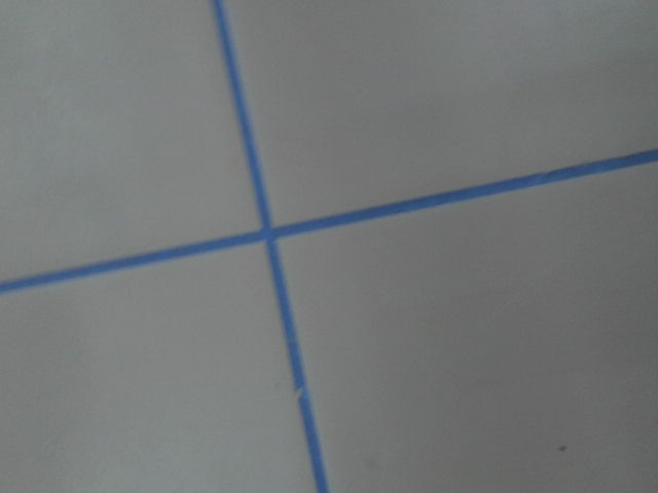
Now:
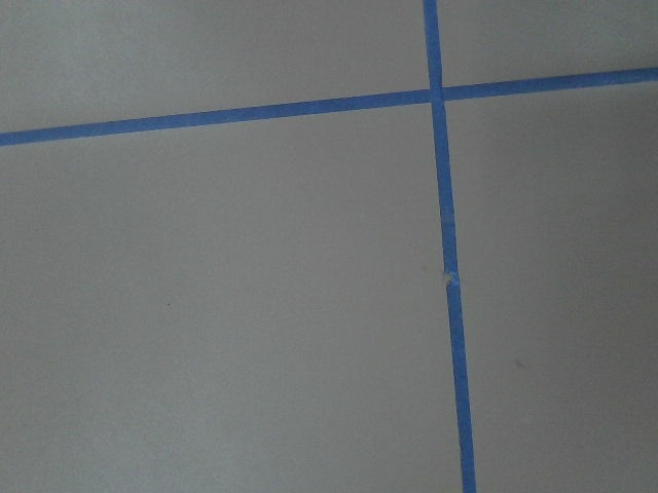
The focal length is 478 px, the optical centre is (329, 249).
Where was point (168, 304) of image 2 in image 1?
[56, 442]
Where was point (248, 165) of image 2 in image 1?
[114, 311]
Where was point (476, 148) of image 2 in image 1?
[310, 276]
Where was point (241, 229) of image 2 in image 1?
[113, 368]
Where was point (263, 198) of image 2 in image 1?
[130, 339]
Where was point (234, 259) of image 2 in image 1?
[110, 396]
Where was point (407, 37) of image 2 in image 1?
[239, 186]
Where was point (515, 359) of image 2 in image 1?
[367, 461]
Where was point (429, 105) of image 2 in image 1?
[262, 244]
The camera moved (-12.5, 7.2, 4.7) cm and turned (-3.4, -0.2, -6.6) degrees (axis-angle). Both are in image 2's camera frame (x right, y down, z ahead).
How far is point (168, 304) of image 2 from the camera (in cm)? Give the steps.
Match in image 1: (56, 442)
Lens distortion: small
Corrected for the turn = (56, 442) rotated by (3.4, 0.2, 6.6) degrees = (45, 378)
Parallax in x = 45 - 168 = -123 px
Pixels from centre = 45 - 329 = -284 px
Depth = (focal length × move right - pixels from centre × move ahead) / parallax = (478 × (-12.5) - (-284) × 4.7) / (-123) = (-5975 - (-1334.8)) / (-123) = -4640.2 / (-123) = 37.7 cm
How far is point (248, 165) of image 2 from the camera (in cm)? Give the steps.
Match in image 1: (114, 311)
Lens distortion: small
Corrected for the turn = (114, 311) rotated by (3.4, 0.2, 6.6) degrees = (113, 258)
Parallax in x = 113 - 248 = -135 px
Pixels from centre = 113 - 329 = -216 px
Depth = (focal length × move right - pixels from centre × move ahead) / parallax = (478 × (-12.5) - (-216) × 4.7) / (-135) = (-5975 - (-1015.2)) / (-135) = -4959.8 / (-135) = 36.7 cm
